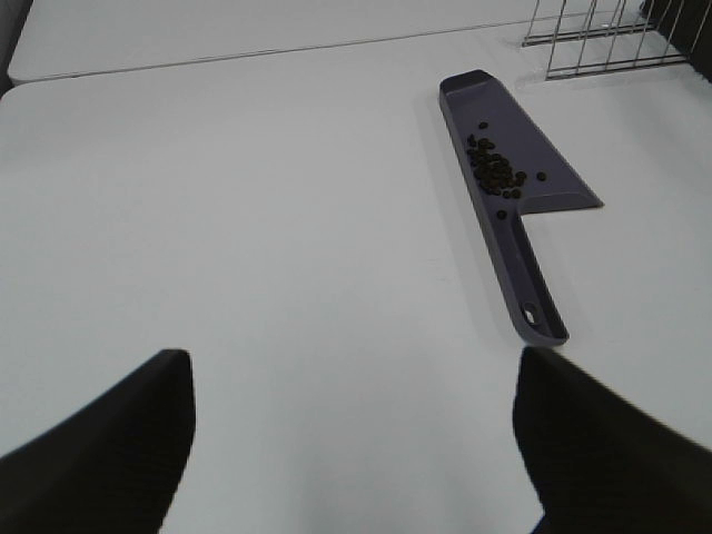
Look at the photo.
1. Which lies at a shorter distance from the camera: the spot at (605, 495) or the beans @ (494, 172)? Reply in plain English.
The spot at (605, 495) is in front.
2. how far away is the dustpan @ (541, 168) from the camera in this shot
In centimeters, please. Reply in plain English.
About 53.5cm from the camera.
3. How far away does the spot at (104, 339) sit from the point where this was shot? In centimeters, please. Reply in plain English.
Looks like 42.4cm.
4. Which one is more in the foreground, the spot at (404, 500) or the spot at (245, 211)? Reply in plain English.
The closer one is the spot at (404, 500).
5. What distance separates the spot at (88, 270) from the camera? In centimeters, please. Reply in plain English.
Estimated at 46.9cm.
6. How much distance separates the camera from the spot at (414, 357)? In centimeters, please. Reply in plain English.
It's about 40.8cm away.
7. does the spot at (101, 350) sit further than 20cm away from the lens
Reply YES or NO.
YES
